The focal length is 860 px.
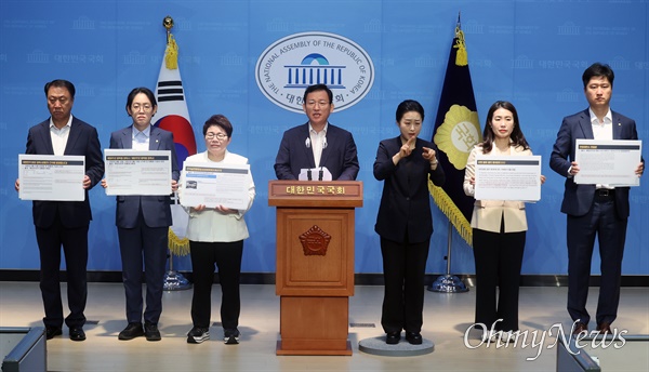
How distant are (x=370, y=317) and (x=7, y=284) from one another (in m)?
3.53

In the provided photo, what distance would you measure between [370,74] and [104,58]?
8.11 feet

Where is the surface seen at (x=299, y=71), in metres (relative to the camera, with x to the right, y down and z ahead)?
(-0.23, -1.05, 7.88)

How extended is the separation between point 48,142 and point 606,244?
12.7 ft

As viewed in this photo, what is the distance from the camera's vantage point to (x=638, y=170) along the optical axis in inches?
224

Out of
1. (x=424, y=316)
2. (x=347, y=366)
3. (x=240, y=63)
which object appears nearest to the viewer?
(x=347, y=366)

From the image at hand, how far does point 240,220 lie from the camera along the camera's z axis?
18.5ft

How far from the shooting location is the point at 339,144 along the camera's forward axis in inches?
230

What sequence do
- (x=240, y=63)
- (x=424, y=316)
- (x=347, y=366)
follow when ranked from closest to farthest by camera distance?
(x=347, y=366) < (x=424, y=316) < (x=240, y=63)

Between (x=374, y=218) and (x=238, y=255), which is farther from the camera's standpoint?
(x=374, y=218)

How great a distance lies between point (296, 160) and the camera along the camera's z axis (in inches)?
229

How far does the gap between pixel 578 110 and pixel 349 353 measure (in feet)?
12.5

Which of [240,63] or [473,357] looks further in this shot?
[240,63]

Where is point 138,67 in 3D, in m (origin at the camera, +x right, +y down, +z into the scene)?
(-1.72, -1.10, 7.92)

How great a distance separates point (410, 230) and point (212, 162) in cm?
134

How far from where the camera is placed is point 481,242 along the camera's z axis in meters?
5.72

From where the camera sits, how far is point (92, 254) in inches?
318

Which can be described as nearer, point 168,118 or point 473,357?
point 473,357

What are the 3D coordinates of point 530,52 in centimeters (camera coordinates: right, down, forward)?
(192, -125, 798)

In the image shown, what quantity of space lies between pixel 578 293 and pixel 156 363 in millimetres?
2934

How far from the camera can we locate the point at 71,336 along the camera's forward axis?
18.9 ft

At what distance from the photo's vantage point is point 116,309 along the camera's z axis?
6828 millimetres

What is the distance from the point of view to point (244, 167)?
17.9 ft
